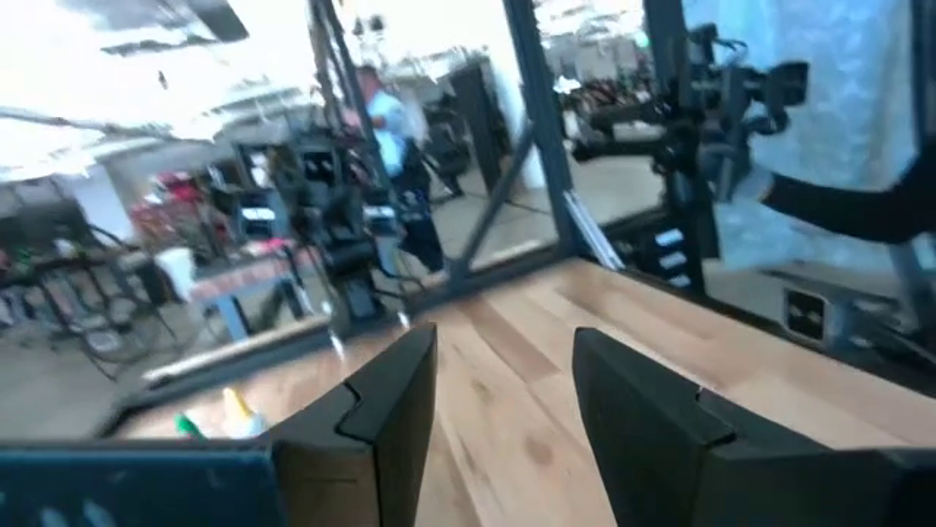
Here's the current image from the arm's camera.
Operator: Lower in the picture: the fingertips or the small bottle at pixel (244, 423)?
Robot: the small bottle at pixel (244, 423)
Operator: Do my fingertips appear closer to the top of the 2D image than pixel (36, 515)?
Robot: yes
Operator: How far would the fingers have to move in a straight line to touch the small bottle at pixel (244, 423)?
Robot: about 32.6 centimetres
